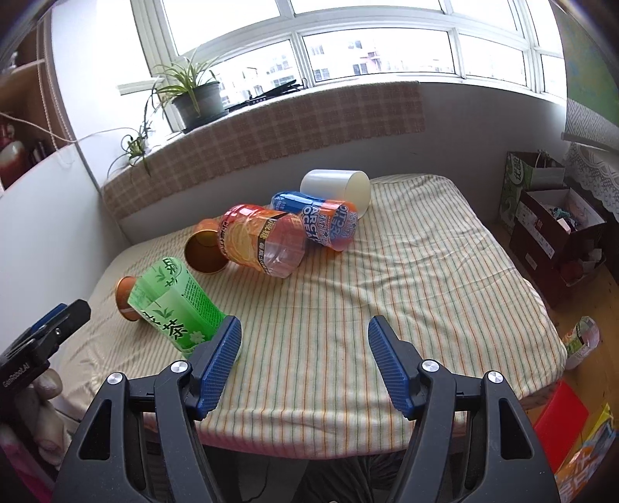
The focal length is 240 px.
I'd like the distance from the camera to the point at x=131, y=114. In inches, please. about 28.4 inches
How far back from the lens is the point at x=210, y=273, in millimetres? about 354 millimetres
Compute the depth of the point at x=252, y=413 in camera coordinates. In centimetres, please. about 18.0 centimetres
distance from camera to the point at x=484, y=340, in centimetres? about 16.8 centimetres
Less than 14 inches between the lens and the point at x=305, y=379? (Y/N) Y
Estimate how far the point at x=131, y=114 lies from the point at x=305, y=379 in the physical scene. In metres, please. about 1.218 metres
